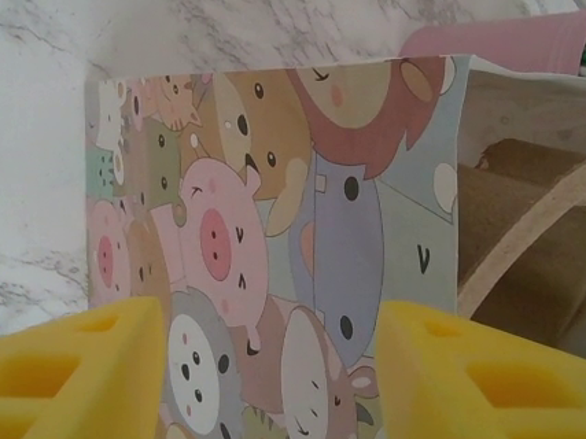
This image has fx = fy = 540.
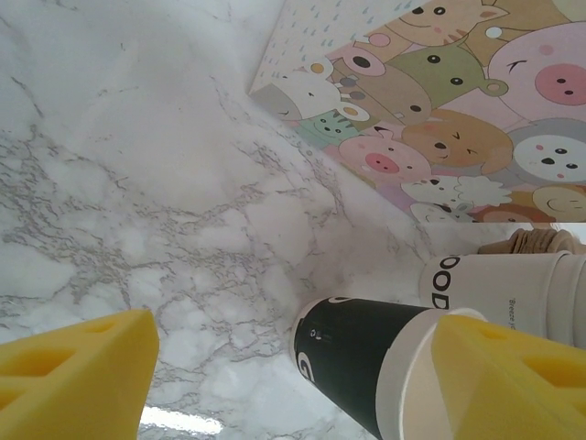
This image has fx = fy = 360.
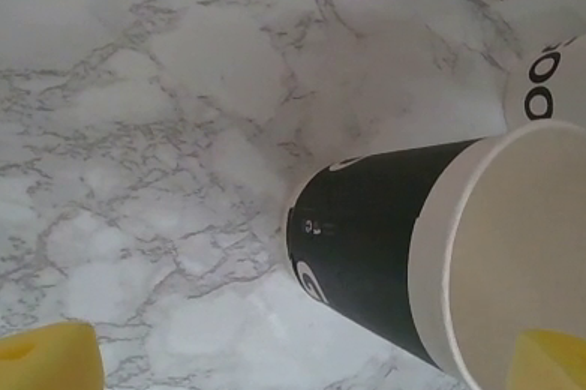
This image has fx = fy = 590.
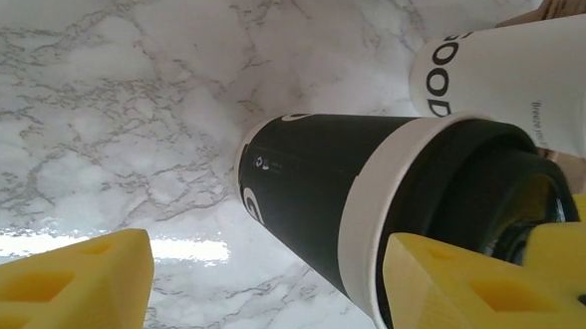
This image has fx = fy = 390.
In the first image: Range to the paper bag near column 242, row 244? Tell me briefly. Estimated at 19.5 cm.
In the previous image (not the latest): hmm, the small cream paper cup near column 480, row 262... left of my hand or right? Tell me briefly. Right!
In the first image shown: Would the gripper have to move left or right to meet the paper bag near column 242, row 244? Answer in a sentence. It's left for the paper bag near column 242, row 244.
